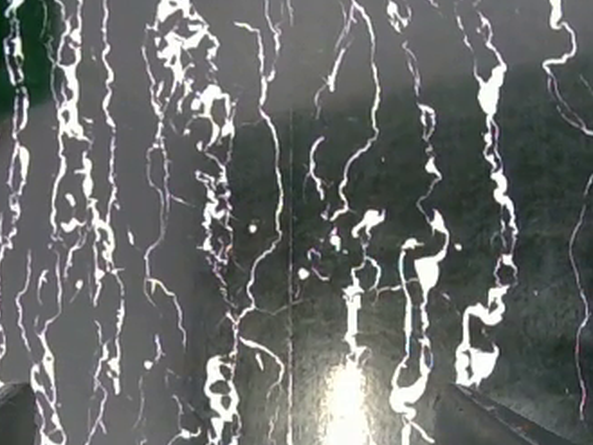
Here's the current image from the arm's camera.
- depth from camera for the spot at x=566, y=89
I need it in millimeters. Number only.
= 410
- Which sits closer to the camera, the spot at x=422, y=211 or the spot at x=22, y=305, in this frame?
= spot at x=422, y=211
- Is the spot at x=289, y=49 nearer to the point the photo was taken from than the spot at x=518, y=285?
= no
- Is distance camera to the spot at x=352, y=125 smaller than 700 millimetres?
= yes
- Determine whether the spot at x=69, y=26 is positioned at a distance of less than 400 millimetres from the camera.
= no
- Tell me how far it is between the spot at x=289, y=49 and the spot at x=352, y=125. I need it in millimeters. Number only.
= 73
